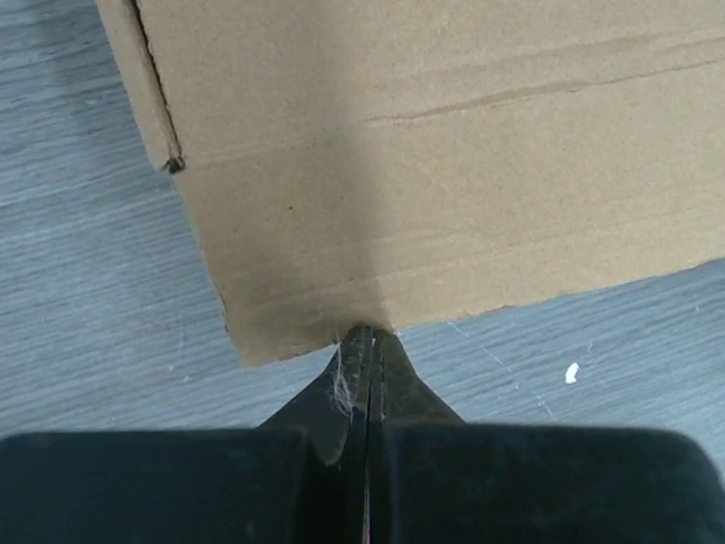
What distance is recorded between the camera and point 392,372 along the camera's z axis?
0.362 feet

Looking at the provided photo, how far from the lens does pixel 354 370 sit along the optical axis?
111 mm

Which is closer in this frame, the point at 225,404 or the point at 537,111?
the point at 537,111

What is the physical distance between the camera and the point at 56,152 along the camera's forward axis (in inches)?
6.26

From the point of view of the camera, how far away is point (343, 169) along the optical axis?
0.13 meters

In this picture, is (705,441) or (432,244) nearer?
(432,244)

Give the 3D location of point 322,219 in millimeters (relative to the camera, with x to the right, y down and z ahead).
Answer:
(-10, -13, 133)

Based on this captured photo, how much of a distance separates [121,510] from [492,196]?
4.71 inches

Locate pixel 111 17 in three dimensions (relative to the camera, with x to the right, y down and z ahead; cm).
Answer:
(-5.2, -5.3, 11.3)

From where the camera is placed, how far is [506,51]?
12.3 cm

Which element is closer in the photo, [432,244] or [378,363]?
[378,363]

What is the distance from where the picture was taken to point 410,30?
4.68 inches

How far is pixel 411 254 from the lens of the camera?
0.14 meters

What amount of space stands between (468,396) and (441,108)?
12.5 cm

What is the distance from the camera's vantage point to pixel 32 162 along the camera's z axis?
158 mm

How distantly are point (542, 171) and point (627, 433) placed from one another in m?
0.11

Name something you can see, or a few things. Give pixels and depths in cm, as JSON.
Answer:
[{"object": "box", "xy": [483, 124], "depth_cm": 12.9}]

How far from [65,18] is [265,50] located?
7.3 centimetres
